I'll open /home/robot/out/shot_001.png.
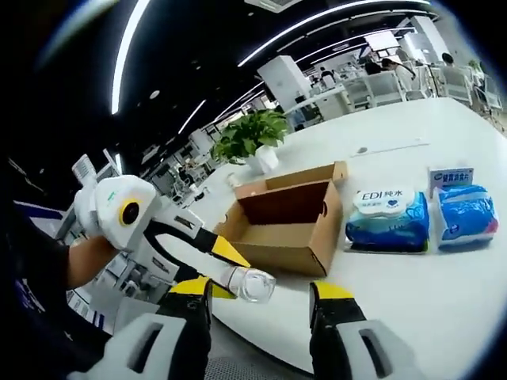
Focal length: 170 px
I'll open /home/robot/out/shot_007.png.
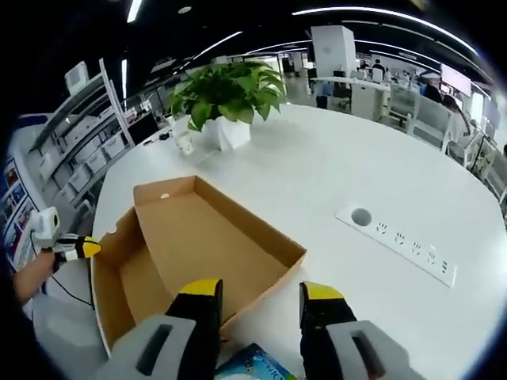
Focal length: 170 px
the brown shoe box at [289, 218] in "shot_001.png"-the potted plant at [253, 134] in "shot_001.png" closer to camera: The brown shoe box
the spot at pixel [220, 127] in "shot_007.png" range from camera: 0.46 m
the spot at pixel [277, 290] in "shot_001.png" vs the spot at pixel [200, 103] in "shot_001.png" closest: The spot at pixel [277, 290] in "shot_001.png"
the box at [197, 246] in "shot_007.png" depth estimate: 0.23 m
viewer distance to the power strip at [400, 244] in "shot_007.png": 0.21 m
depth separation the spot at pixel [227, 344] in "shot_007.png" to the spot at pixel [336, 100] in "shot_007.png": 3.08 m
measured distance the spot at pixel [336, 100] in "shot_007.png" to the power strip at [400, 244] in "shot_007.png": 4.30 m
